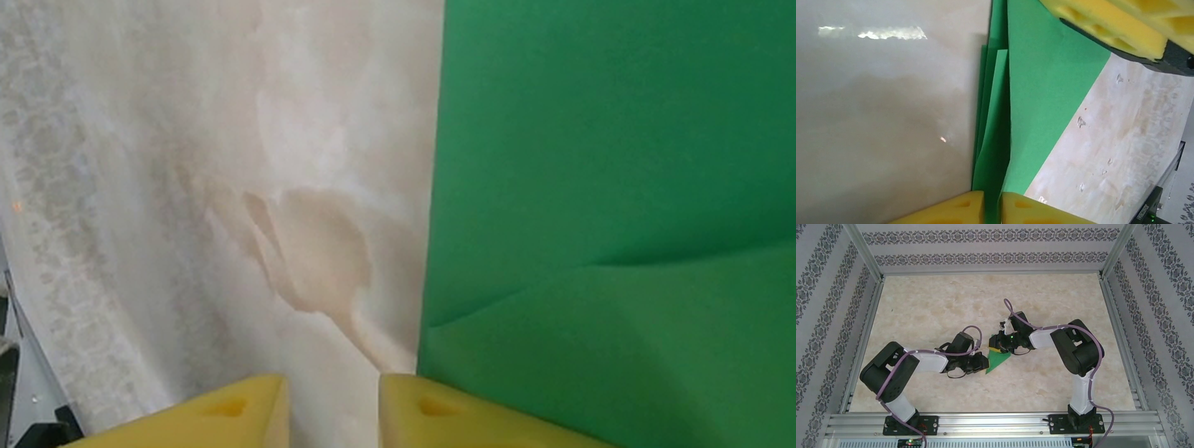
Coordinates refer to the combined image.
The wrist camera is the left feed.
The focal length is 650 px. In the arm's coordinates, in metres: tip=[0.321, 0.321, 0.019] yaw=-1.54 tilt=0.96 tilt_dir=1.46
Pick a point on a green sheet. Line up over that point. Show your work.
Green sheet: pixel (629, 121)
Going straight down, the gripper lands at: (394, 376)
Offset right in the picture ~ 0.034 m
Offset up in the picture ~ 0.049 m
Picture right, in the arm's axes = (cos(yaw), sin(yaw)) = (cos(-1.54), sin(-1.54)) = (0.031, -1.000)
Picture up, in the arm's axes = (-sin(yaw), cos(yaw)) = (1.000, 0.031)
Move = offset right * picture right + offset up * picture up = 0.034 * (0.031, -1.000) + 0.049 * (1.000, 0.031) = (0.050, -0.032) m
Goal = tip + move = (0.321, 0.321) + (0.050, -0.032) = (0.371, 0.289) m
Length of the move = sqrt(0.050**2 + (-0.032)**2) = 0.059 m
Lined up before moving (within 0.02 m)? 0.059 >= 0.02, so no
